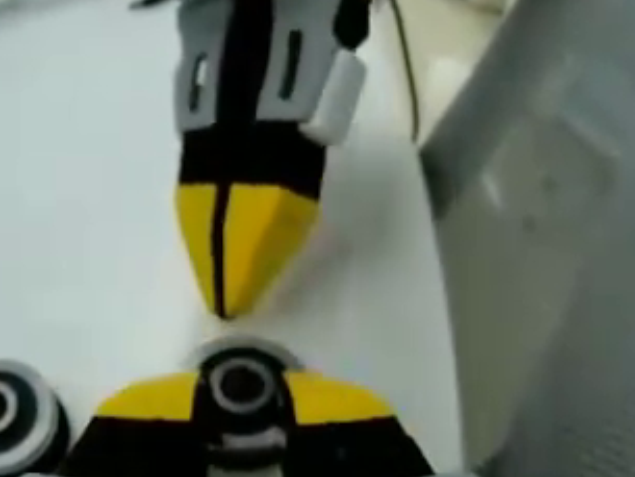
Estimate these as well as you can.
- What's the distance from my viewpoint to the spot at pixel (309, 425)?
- 90 mm.
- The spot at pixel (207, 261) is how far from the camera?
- 151 mm.
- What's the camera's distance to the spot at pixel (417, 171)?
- 265 mm.
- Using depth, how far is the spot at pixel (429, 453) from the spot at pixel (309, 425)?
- 71 mm.
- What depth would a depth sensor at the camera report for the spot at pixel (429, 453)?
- 136 mm.
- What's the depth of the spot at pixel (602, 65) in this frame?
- 178 mm.
